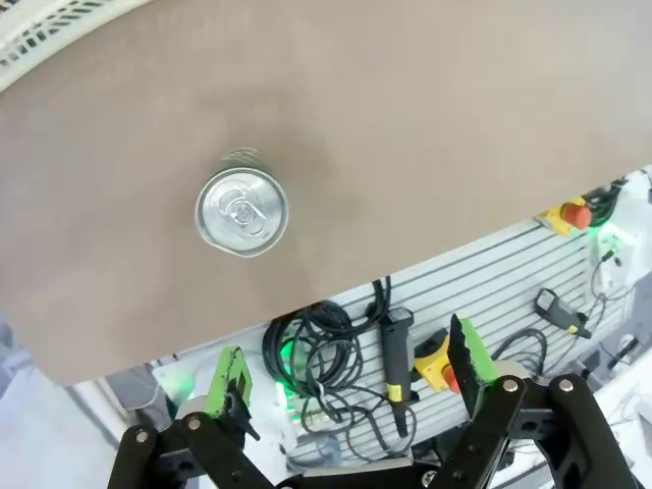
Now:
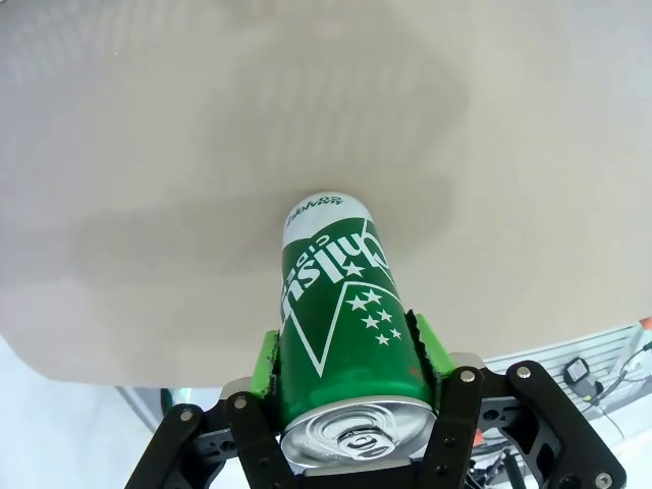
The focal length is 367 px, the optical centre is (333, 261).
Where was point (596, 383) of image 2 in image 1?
[576, 313]
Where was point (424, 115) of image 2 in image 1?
[287, 87]
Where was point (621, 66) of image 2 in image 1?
[417, 13]
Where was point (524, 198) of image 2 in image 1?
[377, 121]
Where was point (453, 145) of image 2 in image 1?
[312, 99]
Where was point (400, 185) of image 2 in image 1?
[287, 134]
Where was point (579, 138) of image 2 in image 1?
[401, 69]
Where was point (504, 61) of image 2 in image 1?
[326, 40]
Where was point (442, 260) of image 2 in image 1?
[336, 180]
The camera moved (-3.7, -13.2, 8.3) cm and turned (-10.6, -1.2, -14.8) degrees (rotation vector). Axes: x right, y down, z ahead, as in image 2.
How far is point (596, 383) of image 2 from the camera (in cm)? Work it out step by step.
In image 1: (576, 313)
Lens distortion: too large to triangulate
Depth by eye ≈ 59.1 cm
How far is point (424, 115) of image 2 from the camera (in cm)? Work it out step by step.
In image 1: (287, 87)
Lens distortion: too large to triangulate
Depth by eye ≈ 18.3 cm
